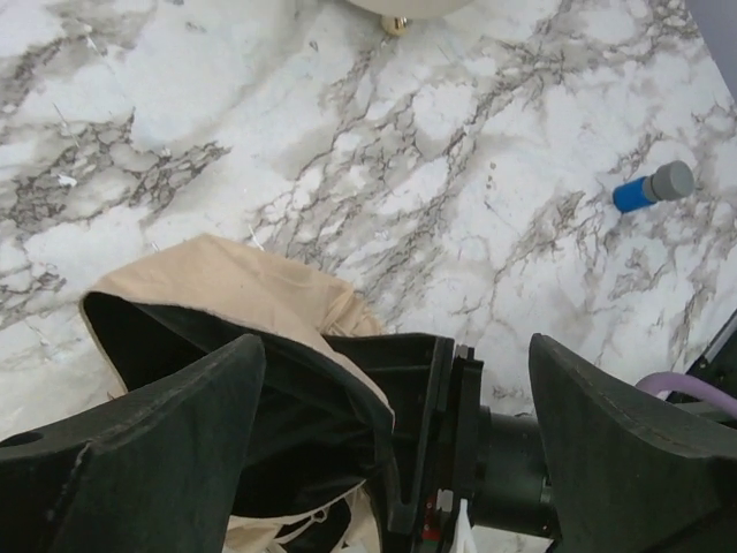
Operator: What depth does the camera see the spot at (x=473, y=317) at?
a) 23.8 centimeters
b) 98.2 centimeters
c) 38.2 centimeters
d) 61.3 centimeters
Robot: c
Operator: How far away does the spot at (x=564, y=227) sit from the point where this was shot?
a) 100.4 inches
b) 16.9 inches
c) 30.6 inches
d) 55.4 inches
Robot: b
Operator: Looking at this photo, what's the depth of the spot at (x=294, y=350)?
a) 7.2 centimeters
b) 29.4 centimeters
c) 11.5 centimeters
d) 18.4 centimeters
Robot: d
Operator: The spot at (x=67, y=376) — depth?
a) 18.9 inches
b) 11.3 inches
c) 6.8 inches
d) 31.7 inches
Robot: b
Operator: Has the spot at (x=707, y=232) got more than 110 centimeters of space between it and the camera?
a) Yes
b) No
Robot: b
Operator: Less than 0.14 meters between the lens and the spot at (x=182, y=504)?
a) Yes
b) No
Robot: a
